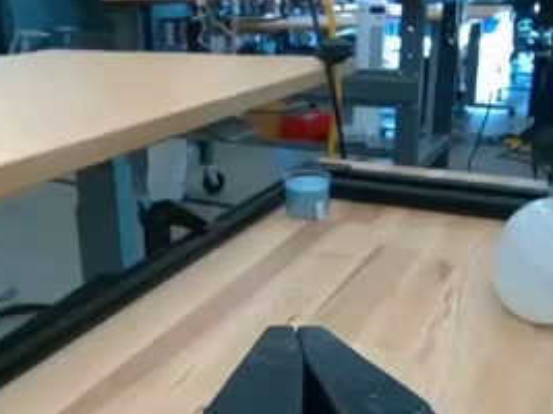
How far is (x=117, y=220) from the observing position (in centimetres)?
118.9

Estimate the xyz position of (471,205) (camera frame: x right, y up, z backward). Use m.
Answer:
(0.210, 0.000, -0.741)

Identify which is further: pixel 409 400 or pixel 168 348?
pixel 168 348

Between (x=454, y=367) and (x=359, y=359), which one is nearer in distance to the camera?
(x=359, y=359)

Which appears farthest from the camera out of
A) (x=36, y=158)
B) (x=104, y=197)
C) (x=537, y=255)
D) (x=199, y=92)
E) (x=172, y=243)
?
(x=104, y=197)

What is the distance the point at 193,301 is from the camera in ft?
1.768

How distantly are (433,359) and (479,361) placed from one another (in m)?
0.030

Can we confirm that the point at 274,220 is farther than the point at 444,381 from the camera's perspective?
Yes

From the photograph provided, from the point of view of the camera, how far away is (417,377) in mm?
433

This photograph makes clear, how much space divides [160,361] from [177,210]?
23.9 cm

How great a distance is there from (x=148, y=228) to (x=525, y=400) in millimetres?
403

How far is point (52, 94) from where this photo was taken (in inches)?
35.25

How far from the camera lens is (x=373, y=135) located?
2644 millimetres

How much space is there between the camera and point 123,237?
119.6 cm

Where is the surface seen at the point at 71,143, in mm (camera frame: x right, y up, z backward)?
(-186, 57, -602)

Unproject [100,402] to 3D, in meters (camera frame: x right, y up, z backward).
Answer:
(-0.108, -0.120, -0.400)

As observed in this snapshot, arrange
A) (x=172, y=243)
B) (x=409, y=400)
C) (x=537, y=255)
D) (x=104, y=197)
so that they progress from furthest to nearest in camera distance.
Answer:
(x=104, y=197) → (x=172, y=243) → (x=537, y=255) → (x=409, y=400)

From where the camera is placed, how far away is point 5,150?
587mm

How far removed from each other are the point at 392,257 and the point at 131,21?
2.531 m

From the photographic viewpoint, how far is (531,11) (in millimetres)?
1316

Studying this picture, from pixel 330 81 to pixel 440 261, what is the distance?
0.588 metres

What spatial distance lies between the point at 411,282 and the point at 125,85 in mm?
551

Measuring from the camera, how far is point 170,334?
484 mm
